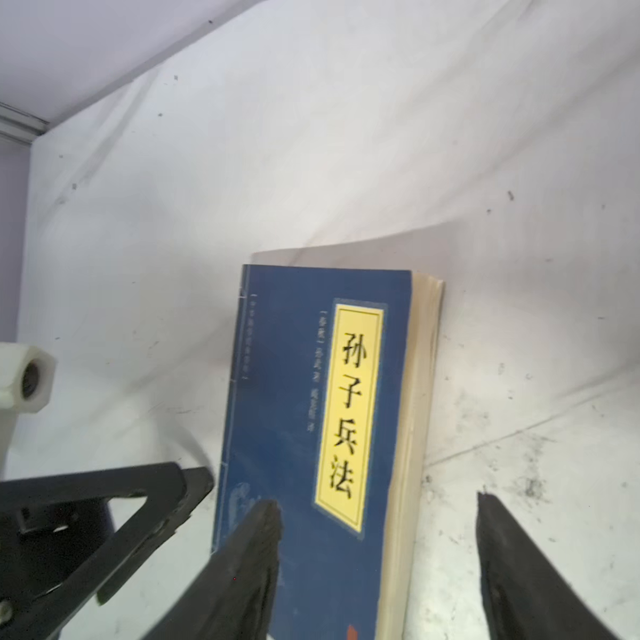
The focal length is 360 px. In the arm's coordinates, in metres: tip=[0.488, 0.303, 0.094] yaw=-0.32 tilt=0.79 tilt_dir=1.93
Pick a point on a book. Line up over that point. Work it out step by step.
Book: pixel (334, 343)
Going straight down, the gripper lands at: (461, 451)
Gap right in the picture ≈ -0.053 m
Gap up in the picture ≈ 0.045 m
Picture right, in the arm's axes = (cos(yaw), sin(yaw)) = (cos(-0.32), sin(-0.32)) = (0.949, -0.315)
Picture up, in the arm's axes = (-sin(yaw), cos(yaw)) = (0.315, 0.949)
Move = gap right * picture right + gap up * picture up = -0.053 * (0.949, -0.315) + 0.045 * (0.315, 0.949) = (-0.036, 0.059) m
Goal = tip + move = (0.488, 0.303) + (-0.036, 0.059) = (0.452, 0.362) m
Distance to move = sqrt((-0.036)^2 + 0.059^2) = 0.069 m
Already lined up (within 0.02 m)? 0.069 >= 0.02, so no
